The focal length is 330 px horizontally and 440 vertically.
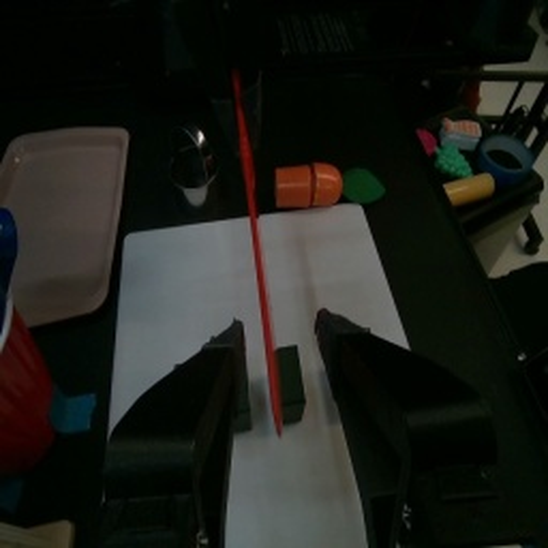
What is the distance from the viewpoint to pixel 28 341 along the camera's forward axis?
0.237 meters

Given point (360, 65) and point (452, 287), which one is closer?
point (452, 287)

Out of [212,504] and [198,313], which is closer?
[212,504]

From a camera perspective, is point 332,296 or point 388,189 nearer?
point 332,296

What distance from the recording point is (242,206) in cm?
38.0

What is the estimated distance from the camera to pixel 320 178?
1.182ft

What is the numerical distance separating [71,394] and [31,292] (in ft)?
0.355

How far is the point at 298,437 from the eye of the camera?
0.253m

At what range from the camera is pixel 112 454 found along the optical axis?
0.069 m

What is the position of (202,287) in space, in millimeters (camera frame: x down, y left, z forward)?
(9, 72, 322)

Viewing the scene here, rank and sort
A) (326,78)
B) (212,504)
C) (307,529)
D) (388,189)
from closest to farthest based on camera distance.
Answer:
1. (212,504)
2. (307,529)
3. (388,189)
4. (326,78)

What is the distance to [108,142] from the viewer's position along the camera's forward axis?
0.438 metres

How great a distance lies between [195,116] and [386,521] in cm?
46.2

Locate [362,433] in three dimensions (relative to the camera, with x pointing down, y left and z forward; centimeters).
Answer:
(4.0, -2.9, 11.0)

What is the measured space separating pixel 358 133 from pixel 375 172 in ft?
0.214

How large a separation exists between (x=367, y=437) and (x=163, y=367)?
216 millimetres

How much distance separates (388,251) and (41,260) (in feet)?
1.193

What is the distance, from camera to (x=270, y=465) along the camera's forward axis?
24.4 cm

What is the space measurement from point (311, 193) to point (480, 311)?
0.188 metres

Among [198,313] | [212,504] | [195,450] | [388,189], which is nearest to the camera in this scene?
[195,450]

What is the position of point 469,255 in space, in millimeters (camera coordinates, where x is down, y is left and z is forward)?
(-15, -202, 341)

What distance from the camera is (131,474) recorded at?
6.9 cm

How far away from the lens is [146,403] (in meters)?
0.080
